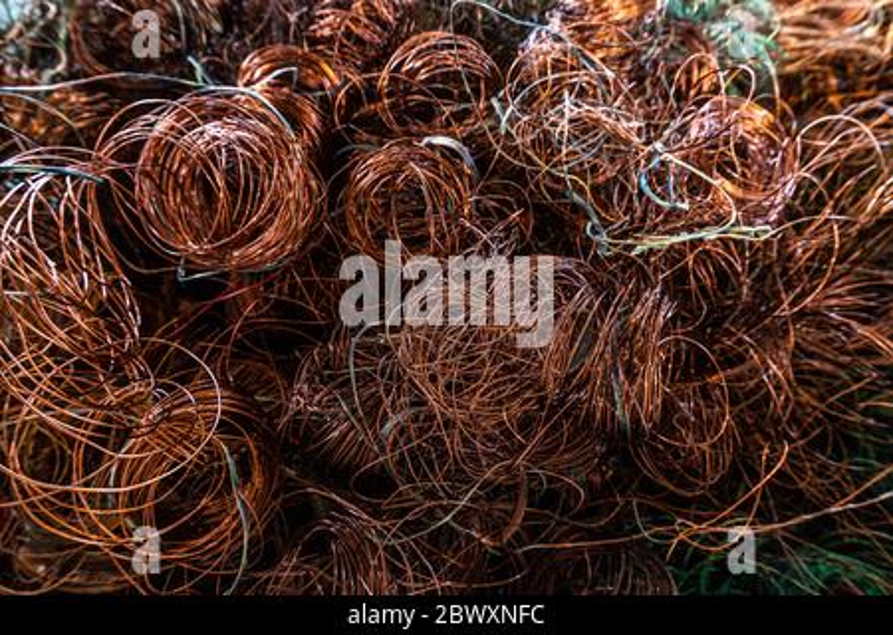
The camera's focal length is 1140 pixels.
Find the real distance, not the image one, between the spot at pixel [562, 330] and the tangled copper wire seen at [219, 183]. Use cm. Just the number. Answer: 32.9
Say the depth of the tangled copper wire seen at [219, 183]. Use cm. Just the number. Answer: 100.2
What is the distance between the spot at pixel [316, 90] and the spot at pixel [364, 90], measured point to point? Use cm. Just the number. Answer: 4.8
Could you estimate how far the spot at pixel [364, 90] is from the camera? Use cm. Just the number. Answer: 109.2
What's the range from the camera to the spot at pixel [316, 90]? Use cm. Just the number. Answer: 110.4
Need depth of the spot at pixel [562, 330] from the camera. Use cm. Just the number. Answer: 100.7
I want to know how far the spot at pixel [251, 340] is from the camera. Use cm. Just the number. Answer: 108.6
